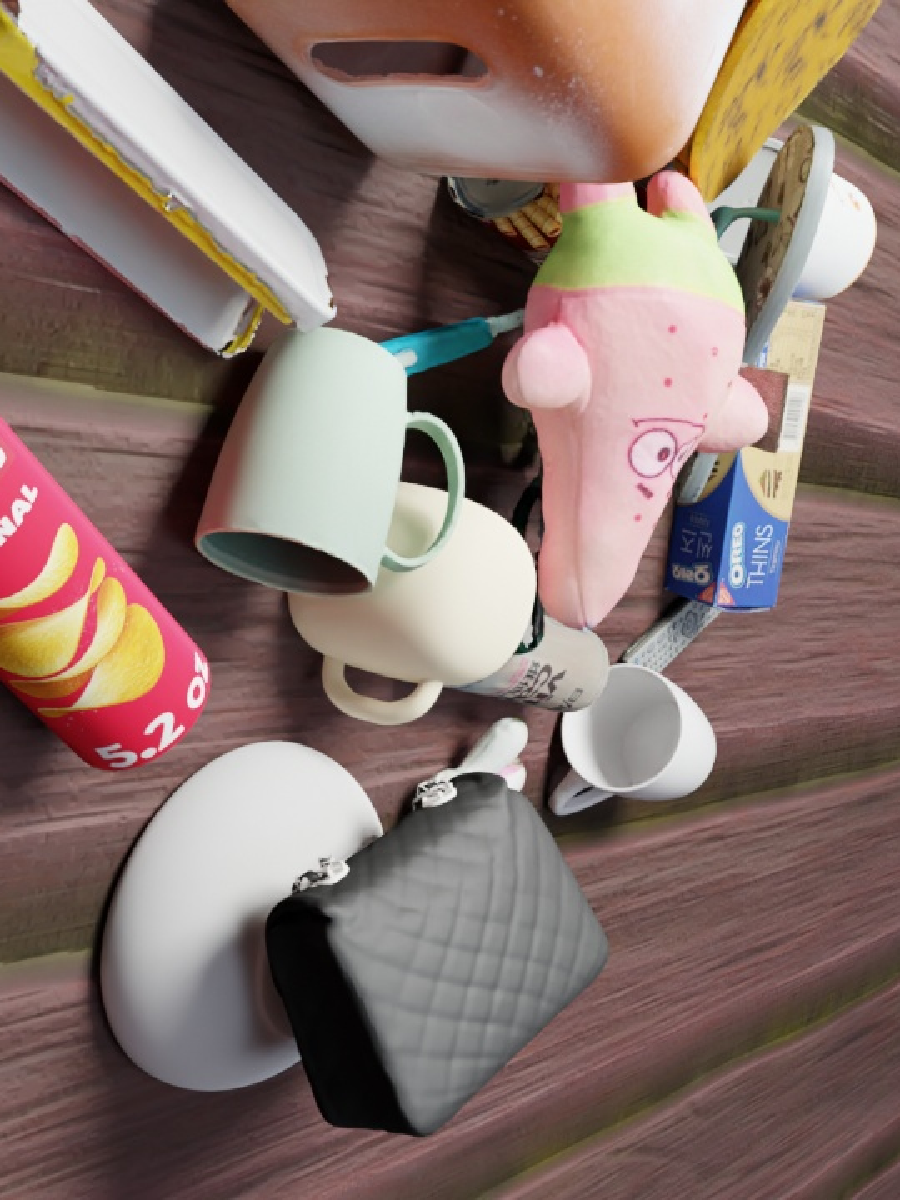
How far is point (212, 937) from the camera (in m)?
0.715
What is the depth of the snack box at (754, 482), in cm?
101.4
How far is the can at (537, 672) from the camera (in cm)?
86.7
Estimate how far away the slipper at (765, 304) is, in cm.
90.6
